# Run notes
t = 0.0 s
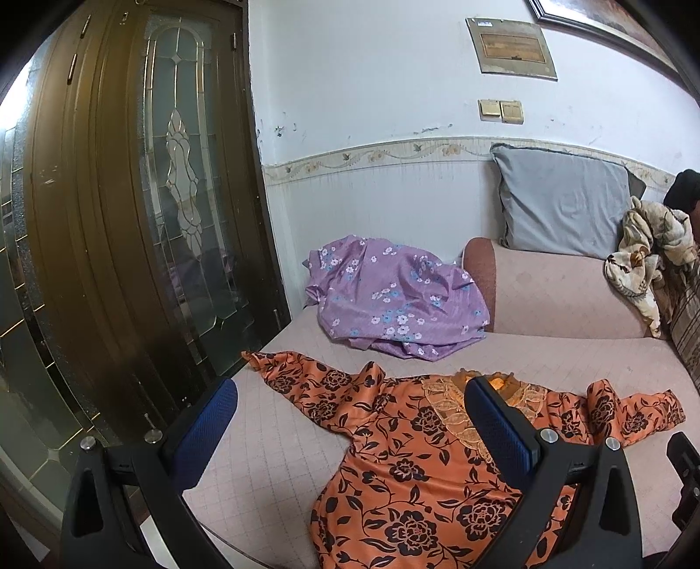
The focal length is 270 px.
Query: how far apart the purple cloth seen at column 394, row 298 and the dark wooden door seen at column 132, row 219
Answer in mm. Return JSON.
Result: {"estimate_mm": 846}
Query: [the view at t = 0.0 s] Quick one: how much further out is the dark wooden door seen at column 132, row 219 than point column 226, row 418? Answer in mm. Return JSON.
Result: {"estimate_mm": 509}
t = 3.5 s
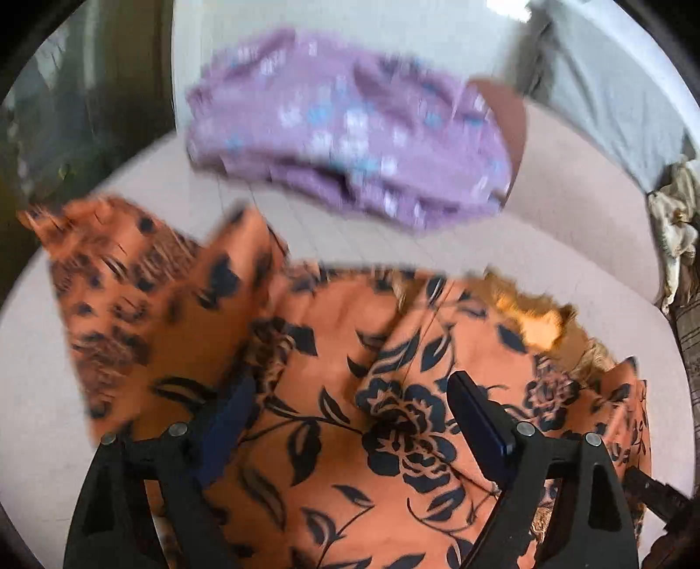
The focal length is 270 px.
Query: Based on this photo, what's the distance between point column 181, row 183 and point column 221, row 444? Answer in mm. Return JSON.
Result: {"estimate_mm": 265}
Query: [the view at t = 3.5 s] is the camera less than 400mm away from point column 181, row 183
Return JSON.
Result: {"estimate": true}
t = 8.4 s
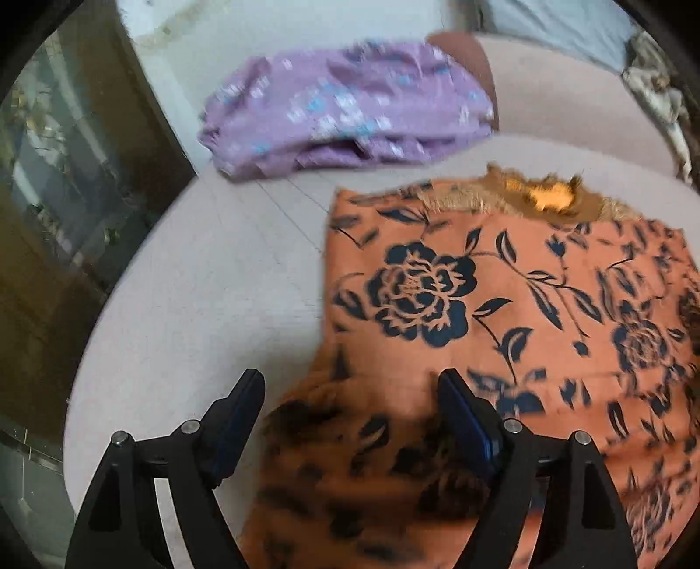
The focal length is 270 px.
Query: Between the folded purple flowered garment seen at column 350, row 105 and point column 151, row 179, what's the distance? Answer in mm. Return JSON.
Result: {"estimate_mm": 826}
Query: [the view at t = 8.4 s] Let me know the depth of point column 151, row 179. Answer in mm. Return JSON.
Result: {"estimate_mm": 666}
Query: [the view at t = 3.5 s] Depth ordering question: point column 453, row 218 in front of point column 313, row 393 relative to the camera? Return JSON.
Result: {"estimate": false}
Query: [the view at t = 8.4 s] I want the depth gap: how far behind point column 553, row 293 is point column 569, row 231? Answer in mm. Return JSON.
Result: {"estimate_mm": 23}
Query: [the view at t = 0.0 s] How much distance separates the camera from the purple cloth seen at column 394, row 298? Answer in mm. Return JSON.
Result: {"estimate_mm": 737}
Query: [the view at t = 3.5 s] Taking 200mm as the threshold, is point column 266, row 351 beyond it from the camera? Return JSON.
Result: {"estimate": false}
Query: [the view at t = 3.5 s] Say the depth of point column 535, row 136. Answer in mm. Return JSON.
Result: {"estimate_mm": 320}
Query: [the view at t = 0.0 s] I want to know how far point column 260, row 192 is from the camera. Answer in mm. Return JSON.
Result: {"estimate_mm": 1082}
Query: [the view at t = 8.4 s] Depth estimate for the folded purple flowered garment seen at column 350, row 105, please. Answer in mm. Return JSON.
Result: {"estimate_mm": 234}
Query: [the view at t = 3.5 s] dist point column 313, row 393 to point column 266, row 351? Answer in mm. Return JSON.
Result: {"estimate_mm": 34}
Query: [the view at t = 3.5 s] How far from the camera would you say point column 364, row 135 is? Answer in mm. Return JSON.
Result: {"estimate_mm": 229}
